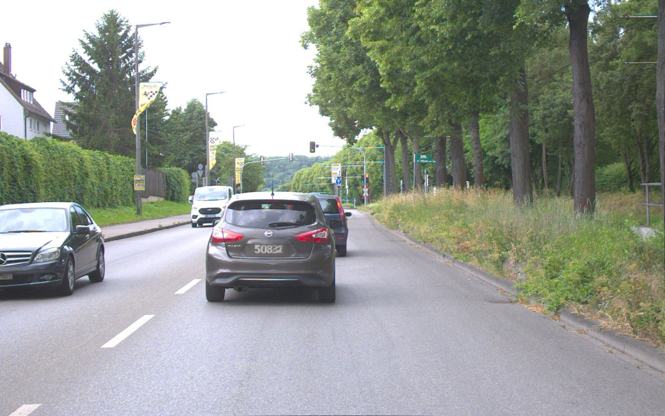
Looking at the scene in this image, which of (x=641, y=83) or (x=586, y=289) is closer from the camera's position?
(x=586, y=289)

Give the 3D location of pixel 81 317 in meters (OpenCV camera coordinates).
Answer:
(-3.12, 1.42, 14.85)

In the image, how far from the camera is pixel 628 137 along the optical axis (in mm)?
74341

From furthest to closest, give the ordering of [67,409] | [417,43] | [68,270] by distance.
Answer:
[417,43] → [68,270] → [67,409]

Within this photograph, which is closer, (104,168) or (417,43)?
(417,43)

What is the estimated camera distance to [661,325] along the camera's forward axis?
1105cm

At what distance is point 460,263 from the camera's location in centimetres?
2603

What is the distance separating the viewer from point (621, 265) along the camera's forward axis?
14.2m

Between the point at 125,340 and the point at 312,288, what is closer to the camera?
the point at 125,340

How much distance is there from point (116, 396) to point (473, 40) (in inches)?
877

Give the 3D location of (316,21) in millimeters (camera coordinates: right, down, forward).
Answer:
(-619, -7824, 51224)

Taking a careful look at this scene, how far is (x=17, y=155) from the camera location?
44827mm

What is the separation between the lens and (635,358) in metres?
11.3

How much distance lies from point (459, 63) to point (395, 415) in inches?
896

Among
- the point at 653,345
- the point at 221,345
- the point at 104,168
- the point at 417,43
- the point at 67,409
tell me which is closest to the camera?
the point at 67,409

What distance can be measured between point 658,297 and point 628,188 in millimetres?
68166

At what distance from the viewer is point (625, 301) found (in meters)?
12.9

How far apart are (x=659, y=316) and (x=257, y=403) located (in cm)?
444

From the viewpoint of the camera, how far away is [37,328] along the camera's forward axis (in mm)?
13704

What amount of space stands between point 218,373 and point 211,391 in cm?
93

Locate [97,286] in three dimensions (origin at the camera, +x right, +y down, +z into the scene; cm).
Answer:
(-394, 139, 2005)

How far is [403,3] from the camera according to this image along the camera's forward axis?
3101 centimetres

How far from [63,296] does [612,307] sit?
873cm
